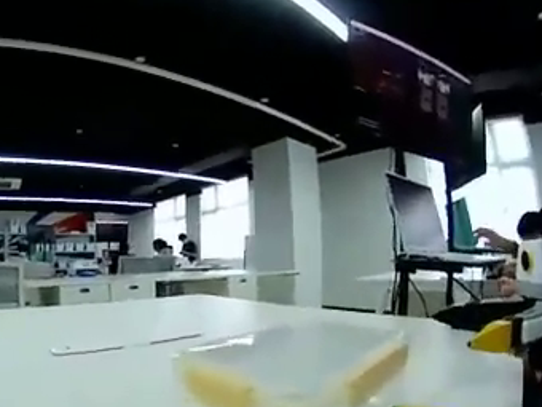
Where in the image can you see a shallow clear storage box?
(294, 363)

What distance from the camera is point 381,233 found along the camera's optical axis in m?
4.86

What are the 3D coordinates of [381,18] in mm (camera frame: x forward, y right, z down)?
(2577, 1077, -1656)

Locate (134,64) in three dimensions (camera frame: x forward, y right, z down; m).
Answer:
(2.737, -1.158, -1.325)

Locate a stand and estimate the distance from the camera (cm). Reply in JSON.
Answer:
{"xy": [426, 262], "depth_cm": 84.5}

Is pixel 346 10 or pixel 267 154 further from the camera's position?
pixel 267 154

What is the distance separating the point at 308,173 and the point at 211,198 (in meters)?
1.98

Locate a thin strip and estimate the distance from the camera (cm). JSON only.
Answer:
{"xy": [123, 343], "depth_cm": 50.8}

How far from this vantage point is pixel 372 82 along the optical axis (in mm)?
924

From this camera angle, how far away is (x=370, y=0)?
2.37 meters

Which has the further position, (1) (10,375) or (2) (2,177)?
(2) (2,177)

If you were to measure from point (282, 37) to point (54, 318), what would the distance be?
301.2 centimetres

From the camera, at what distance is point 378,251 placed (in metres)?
4.85

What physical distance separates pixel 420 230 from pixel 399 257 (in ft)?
0.51

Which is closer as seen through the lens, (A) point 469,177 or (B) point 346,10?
(A) point 469,177

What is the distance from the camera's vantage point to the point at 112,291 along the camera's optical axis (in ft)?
7.58

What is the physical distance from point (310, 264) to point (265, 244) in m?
0.70

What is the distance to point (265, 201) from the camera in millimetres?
4930

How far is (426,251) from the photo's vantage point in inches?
36.20

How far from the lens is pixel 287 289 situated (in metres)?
4.37
